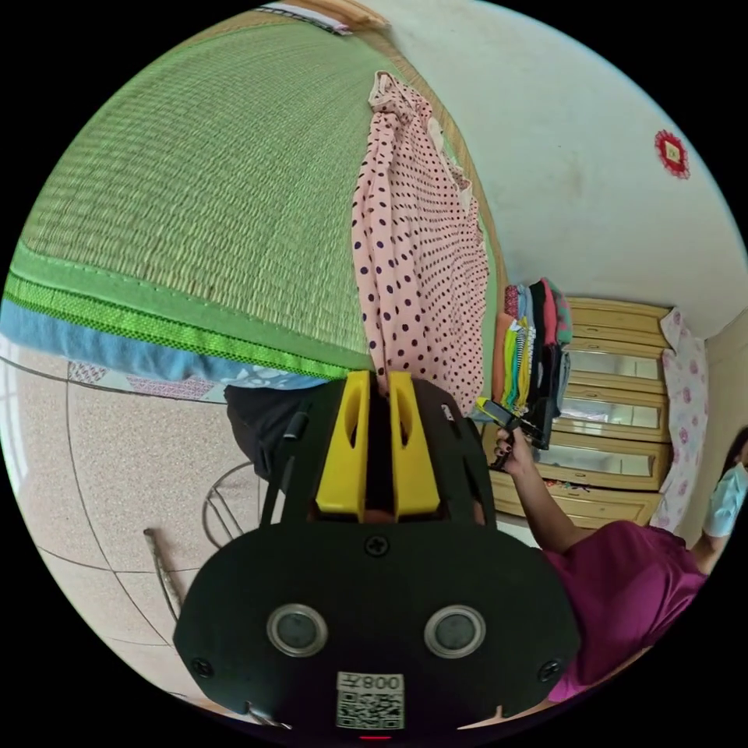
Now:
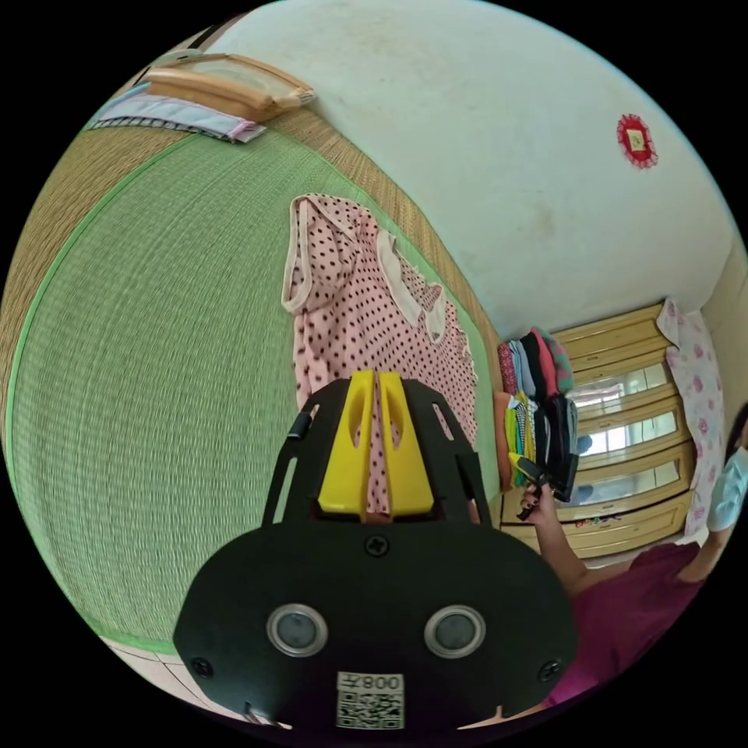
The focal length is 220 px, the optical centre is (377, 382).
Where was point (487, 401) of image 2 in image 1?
[491, 321]
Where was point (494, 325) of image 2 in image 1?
[506, 268]
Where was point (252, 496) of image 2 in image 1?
[298, 195]
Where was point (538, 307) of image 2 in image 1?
[552, 262]
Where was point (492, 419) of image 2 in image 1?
[493, 340]
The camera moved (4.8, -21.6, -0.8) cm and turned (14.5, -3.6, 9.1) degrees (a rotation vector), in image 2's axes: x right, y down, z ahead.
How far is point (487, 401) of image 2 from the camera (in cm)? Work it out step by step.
Match in image 1: (491, 321)
Lens distortion: too large to triangulate
Depth by eye ≈ 90.3 cm
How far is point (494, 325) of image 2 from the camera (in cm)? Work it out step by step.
Match in image 1: (506, 268)
Lens distortion: too large to triangulate
Depth by eye ≈ 149.8 cm
